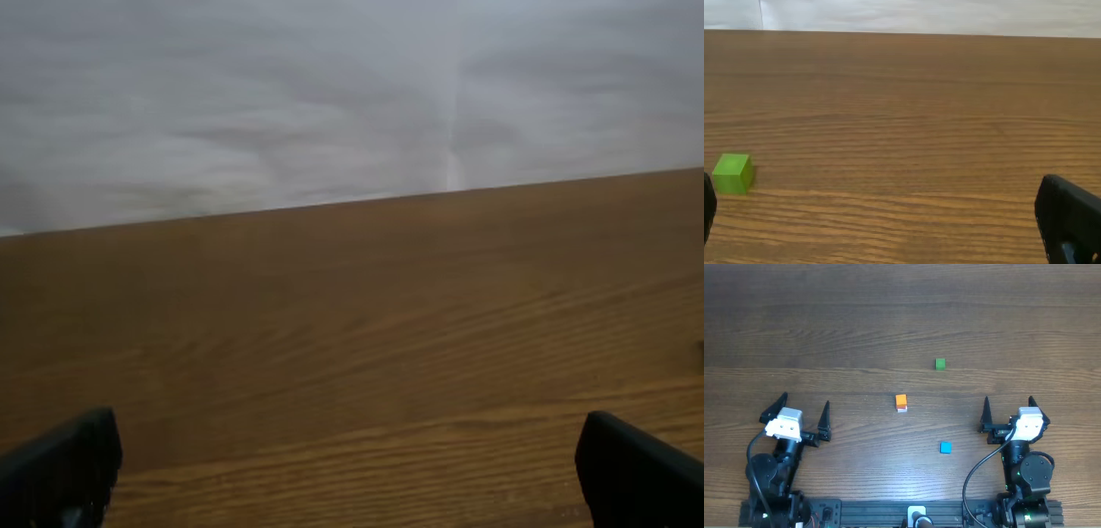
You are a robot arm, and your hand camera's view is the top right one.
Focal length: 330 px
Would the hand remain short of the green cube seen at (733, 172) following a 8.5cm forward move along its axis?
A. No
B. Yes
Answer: B
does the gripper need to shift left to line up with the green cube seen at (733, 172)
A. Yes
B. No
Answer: A
